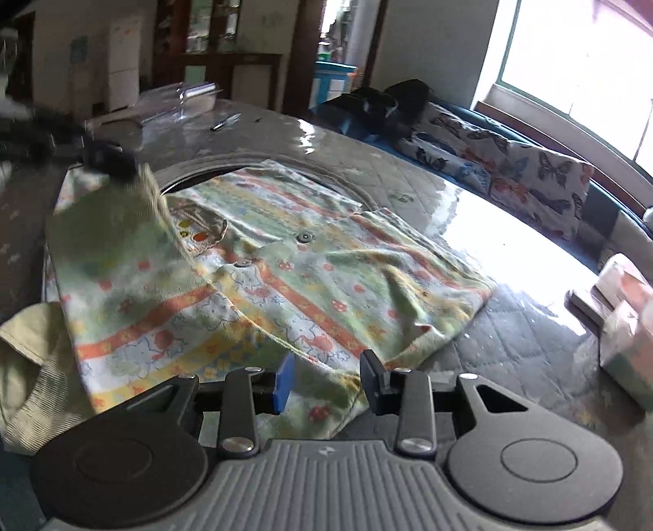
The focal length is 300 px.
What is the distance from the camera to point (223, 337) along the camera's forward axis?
0.522ft

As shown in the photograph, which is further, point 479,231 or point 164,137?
point 164,137

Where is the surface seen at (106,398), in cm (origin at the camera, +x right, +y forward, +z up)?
(-11.9, 12.4, -6.2)

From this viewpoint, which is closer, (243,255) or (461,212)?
(243,255)

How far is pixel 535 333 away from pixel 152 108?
2.492 ft

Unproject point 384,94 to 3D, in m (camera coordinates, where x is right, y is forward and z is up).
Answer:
(0.311, 1.389, 1.010)

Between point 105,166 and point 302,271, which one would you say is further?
point 302,271

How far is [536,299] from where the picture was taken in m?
0.294

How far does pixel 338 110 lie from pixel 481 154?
2.816ft

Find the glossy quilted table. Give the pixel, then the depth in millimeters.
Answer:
(510, 326), 252 millimeters

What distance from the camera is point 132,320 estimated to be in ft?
0.533

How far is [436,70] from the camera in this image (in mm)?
1583

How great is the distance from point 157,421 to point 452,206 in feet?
1.486

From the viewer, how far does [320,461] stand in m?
0.051

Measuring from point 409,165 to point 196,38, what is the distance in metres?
4.291

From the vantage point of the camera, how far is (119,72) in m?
2.594

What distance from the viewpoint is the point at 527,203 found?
54.41 inches

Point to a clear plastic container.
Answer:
[179, 102]

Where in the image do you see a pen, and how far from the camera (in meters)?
(225, 122), 0.532 meters

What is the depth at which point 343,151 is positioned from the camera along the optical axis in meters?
0.504
